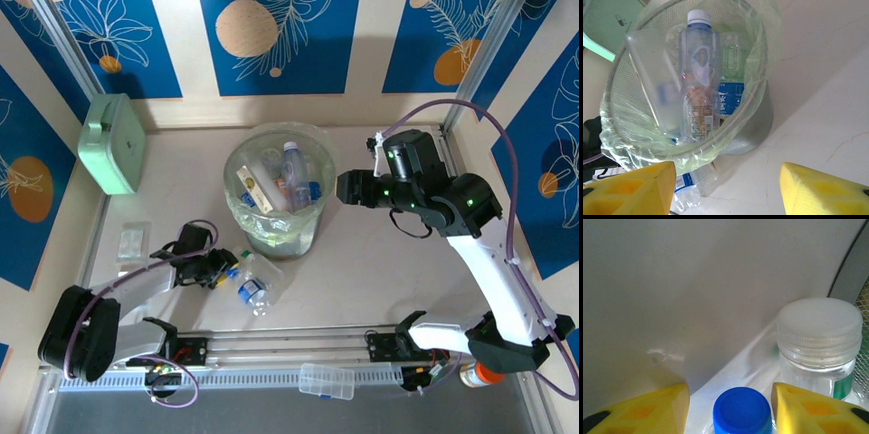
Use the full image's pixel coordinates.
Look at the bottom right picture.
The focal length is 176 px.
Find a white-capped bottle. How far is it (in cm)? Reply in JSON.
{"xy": [820, 340], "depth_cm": 8.4}
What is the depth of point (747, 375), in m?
0.114
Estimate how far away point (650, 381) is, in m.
0.076
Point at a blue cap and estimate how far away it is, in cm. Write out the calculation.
Pixel: (742, 412)
Edge pixels: (713, 410), (770, 410)
Size in pixels = 770 − 713 = 57 px
True size ≈ 2.8 cm
Distance = focal length × true size ÷ size in pixels = 176 × 2.8 ÷ 57 = 8.6 cm
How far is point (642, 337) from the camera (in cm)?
6.5
